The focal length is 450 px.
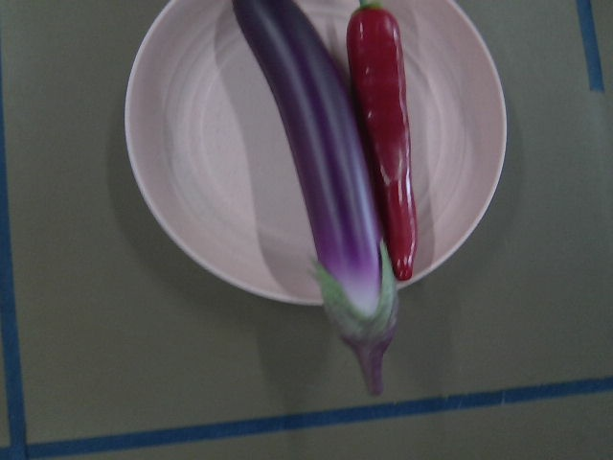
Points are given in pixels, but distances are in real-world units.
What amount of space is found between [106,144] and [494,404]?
309 millimetres

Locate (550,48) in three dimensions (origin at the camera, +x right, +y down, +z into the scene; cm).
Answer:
(17.0, -12.9, 31.0)

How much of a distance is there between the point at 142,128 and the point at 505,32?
9.91 inches

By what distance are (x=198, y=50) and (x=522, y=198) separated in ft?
0.774

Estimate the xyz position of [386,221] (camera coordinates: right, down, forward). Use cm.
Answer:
(4.8, -0.6, 26.8)

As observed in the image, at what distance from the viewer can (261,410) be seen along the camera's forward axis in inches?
11.41

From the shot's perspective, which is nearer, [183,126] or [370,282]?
[370,282]

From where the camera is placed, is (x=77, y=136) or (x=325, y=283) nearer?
(x=325, y=283)

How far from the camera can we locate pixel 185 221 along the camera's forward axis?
0.897ft

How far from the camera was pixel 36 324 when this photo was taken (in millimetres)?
284

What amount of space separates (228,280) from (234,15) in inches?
6.57

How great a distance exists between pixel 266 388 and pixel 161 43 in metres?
0.226

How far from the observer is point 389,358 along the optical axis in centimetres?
29.6

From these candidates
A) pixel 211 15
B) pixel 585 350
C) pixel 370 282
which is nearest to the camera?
pixel 370 282

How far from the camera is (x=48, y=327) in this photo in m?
0.284

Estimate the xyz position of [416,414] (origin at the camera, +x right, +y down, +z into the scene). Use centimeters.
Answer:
(7.2, 12.0, 29.5)

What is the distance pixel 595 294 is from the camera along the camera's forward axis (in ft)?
1.001

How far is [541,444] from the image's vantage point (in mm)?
299

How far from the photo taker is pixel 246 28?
0.270 metres

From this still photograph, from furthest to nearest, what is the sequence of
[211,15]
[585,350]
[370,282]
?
[585,350]
[211,15]
[370,282]

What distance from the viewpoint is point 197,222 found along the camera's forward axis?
0.278 m

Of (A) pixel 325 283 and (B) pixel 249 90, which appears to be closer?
(A) pixel 325 283

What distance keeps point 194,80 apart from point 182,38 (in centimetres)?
2.5
